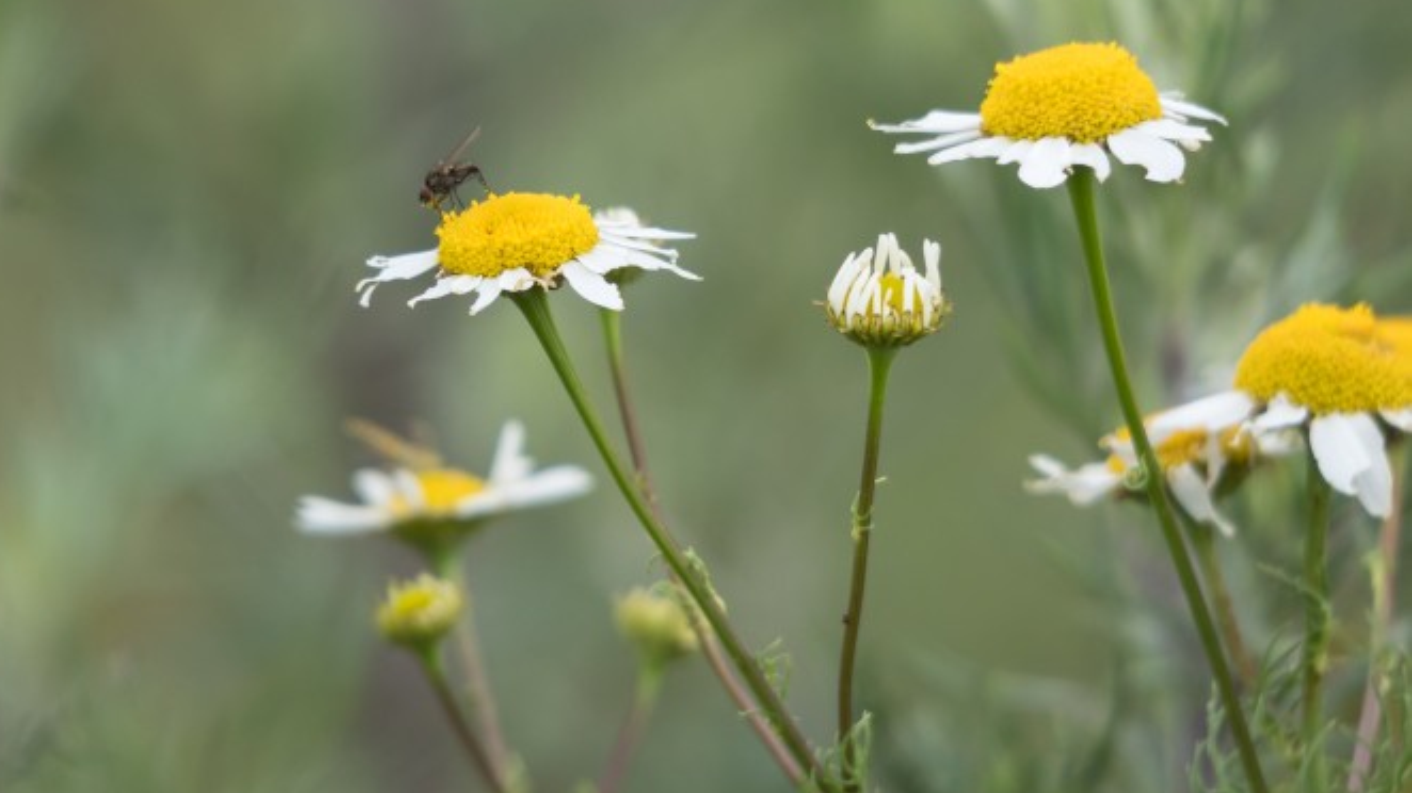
Measured from the camera, the yellow disc floret near (1069, 94) is 20.4 cm away.
Measured from the camera, the flower stem near (662, 540) is 19.1 cm away.
Measured from the camera, the white petal near (933, 124) is 21.2 cm away.
The distance of the yellow disc floret near (1069, 94) from the white petal near (933, 124) is about 1.1 cm.
The estimated length of the yellow disc floret near (1069, 94) is 1.1 cm.
